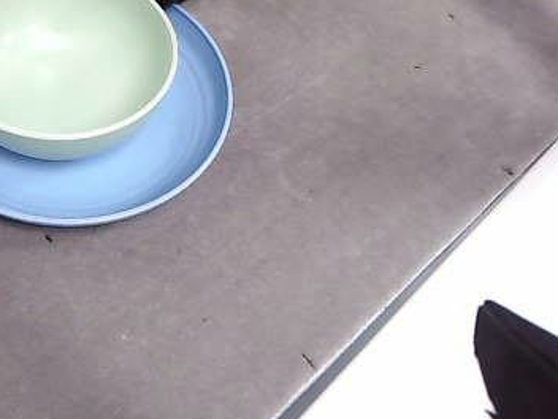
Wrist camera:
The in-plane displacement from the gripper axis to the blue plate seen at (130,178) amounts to 5.0 cm to the left and 9.6 cm down.
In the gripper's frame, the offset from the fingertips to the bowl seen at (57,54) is 10.3 cm to the left, 3.6 cm down and 36.5 cm forward.
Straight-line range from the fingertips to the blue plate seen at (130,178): 31.5 cm.
